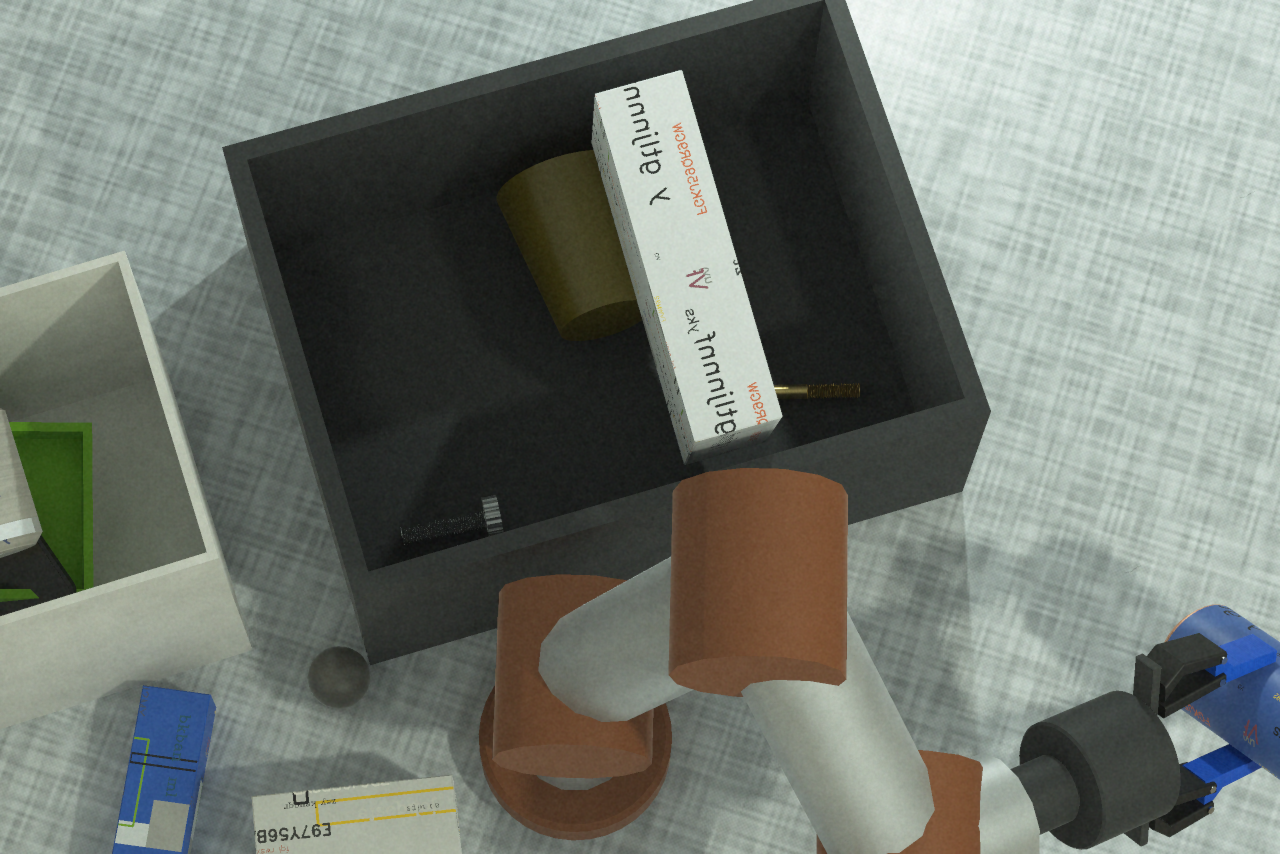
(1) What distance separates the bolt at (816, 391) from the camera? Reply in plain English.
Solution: From the lens, the bolt at (816, 391) is about 8ft away.
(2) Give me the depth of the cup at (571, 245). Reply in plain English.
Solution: The distance between the lens and the cup at (571, 245) is 7ft.
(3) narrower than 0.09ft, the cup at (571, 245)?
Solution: No.
